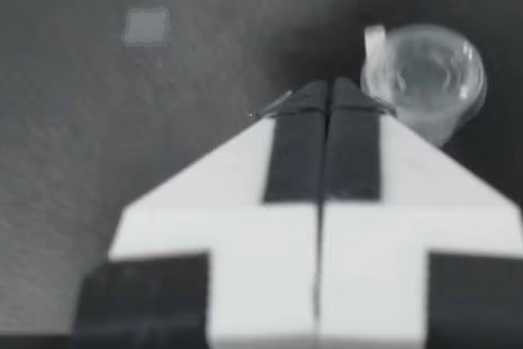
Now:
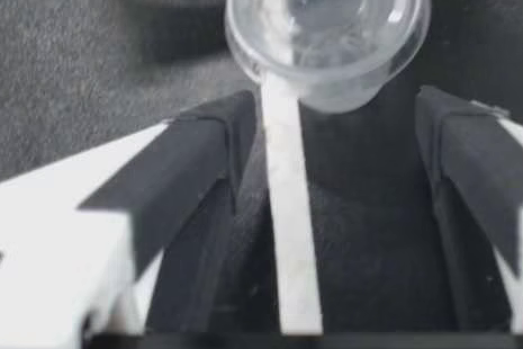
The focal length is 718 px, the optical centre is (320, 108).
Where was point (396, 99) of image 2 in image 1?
[454, 147]
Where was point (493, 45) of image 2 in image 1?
[517, 122]
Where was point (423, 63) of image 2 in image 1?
[472, 128]
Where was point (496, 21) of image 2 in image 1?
[521, 108]
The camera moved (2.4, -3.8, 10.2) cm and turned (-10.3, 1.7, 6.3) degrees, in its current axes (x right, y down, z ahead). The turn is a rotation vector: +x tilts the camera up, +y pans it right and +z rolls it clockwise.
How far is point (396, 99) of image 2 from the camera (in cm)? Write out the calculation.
In image 1: (454, 147)
Lens distortion: small
Without the rotation = (454, 147) rotated by (10.3, -1.7, -6.3) degrees = (429, 4)
Shift in y = 4 - 99 = -95 px
Pixels from centre = 4 - 108 = -104 px
Depth = (focal length × move down - pixels from centre × move ahead) / shift = (718 × (-3.8) - (-104) × 10.2) / (-95) = (-2728.4 - (-1060.8)) / (-95) = -1667.6 / (-95) = 17.6 cm
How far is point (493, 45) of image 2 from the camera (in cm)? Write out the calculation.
In image 1: (517, 122)
Lens distortion: small
Without the rotation = (517, 122) rotated by (10.3, -1.7, -6.3) degrees = (490, -28)
Shift in y = -28 - 45 = -73 px
Pixels from centre = -28 - 108 = -136 px
Depth = (focal length × move down - pixels from centre × move ahead) / shift = (718 × (-3.8) - (-136) × 10.2) / (-73) = (-2728.4 - (-1387.2)) / (-73) = -1341.2 / (-73) = 18.4 cm
